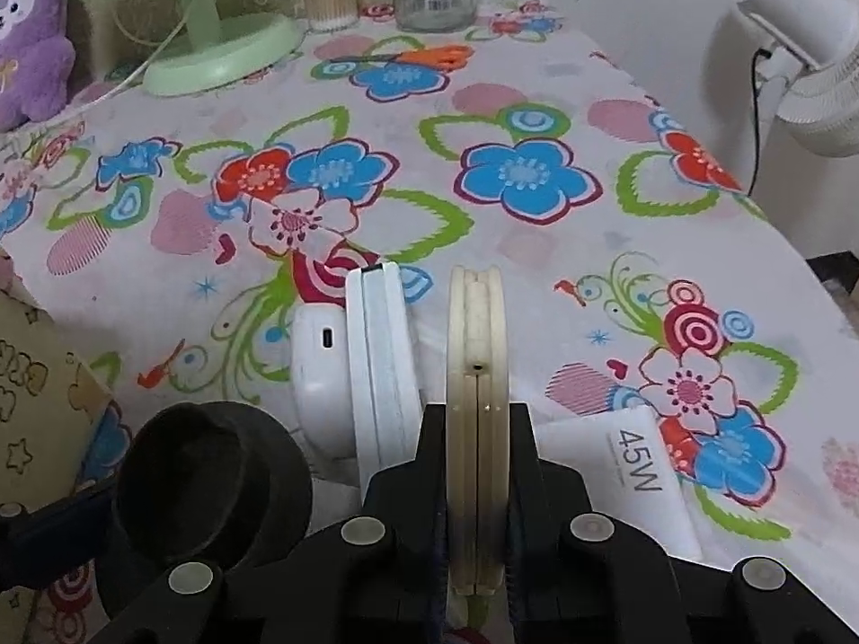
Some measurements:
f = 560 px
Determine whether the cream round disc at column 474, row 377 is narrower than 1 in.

Yes

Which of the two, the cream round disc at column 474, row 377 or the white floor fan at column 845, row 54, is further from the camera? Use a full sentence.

Comparing how far the cream round disc at column 474, row 377 and the white floor fan at column 845, row 54 are from the camera, the farther is the white floor fan.

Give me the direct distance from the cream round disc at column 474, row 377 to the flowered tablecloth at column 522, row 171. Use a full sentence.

The estimated distance from the flowered tablecloth at column 522, row 171 to the cream round disc at column 474, row 377 is 23.7 cm.

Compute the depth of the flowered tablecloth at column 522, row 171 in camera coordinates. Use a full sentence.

Relative to the camera, the flowered tablecloth at column 522, row 171 sits at a depth of 31.1 cm.

